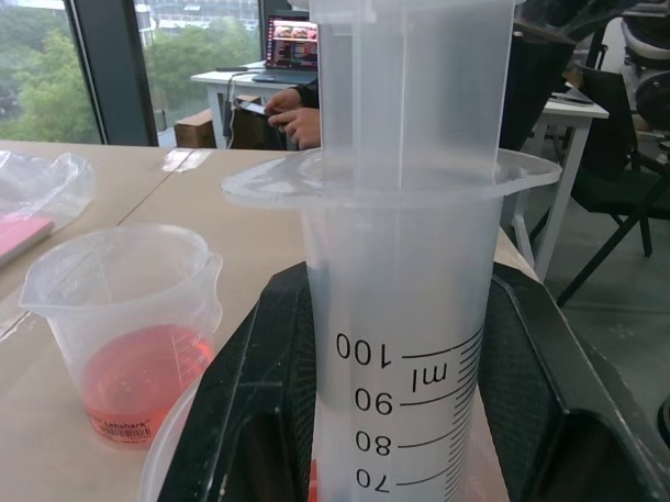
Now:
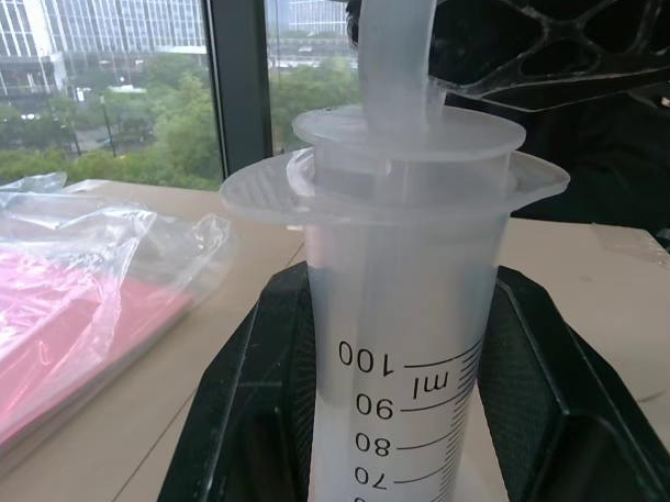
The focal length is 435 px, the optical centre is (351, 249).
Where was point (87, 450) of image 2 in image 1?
out of view
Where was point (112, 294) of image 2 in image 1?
out of view
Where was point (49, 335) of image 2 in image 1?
out of view
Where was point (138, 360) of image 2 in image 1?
[0, 265]
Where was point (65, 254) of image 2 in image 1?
out of view
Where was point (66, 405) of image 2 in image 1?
out of view
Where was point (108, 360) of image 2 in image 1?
out of view
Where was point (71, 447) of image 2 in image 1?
out of view
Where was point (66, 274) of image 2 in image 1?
out of view
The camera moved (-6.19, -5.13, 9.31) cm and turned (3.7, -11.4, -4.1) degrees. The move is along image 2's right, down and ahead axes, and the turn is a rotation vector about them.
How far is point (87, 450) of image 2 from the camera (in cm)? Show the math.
Match in image 1: out of view, so can't triangulate
Depth ~ 20.8 cm
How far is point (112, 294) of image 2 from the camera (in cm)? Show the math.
Match in image 1: out of view, so can't triangulate
Depth ~ 29.3 cm
